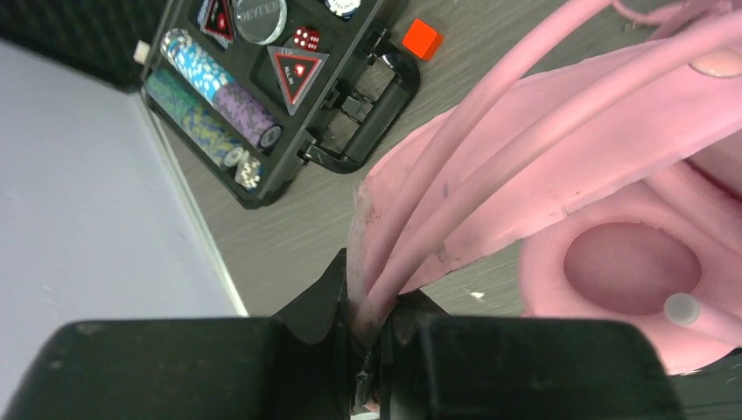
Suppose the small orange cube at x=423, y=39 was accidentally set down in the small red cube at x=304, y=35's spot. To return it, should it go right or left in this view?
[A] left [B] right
B
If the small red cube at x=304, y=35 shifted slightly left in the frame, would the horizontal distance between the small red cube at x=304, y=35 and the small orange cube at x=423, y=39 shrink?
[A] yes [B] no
B
